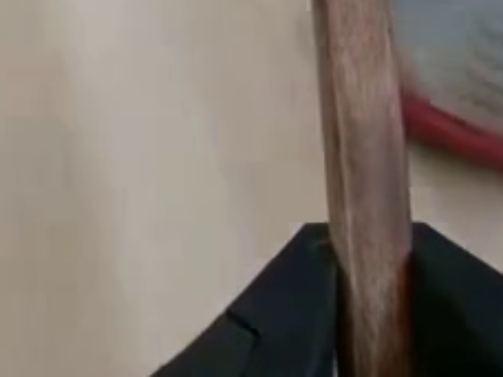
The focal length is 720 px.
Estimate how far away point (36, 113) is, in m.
0.240
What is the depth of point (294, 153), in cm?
28.5
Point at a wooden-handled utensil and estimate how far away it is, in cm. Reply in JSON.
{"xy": [365, 327], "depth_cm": 9.0}
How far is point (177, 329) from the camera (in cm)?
21.9
